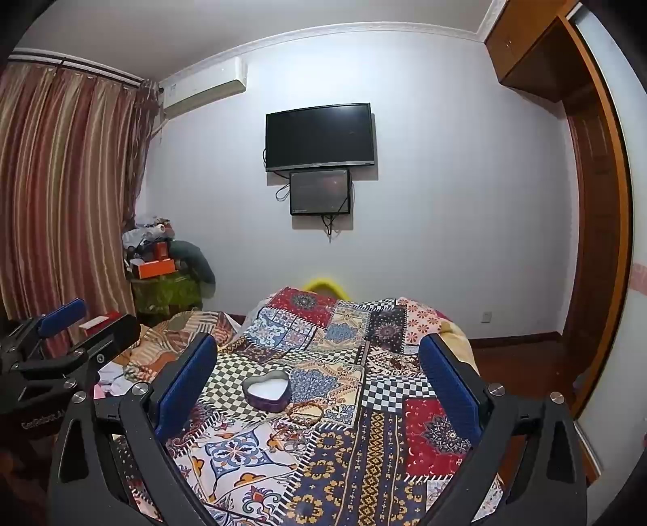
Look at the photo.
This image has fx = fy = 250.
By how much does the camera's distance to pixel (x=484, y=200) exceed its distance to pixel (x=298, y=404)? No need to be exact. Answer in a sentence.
Pixel (x=484, y=200) is farther by 0.9 m.

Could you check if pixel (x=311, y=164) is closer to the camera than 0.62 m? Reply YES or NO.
NO

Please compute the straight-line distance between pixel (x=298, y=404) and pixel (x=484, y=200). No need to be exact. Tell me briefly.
About 1.7 m, straight-line.

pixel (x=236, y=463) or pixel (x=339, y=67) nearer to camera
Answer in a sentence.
It's pixel (x=236, y=463).

